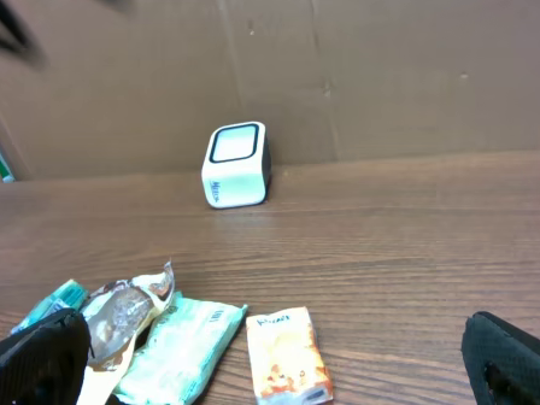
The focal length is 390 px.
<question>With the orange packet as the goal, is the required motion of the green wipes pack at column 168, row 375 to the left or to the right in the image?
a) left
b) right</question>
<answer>b</answer>
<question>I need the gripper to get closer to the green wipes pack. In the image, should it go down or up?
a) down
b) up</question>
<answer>a</answer>
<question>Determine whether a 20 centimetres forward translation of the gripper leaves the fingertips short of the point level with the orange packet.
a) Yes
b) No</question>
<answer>b</answer>
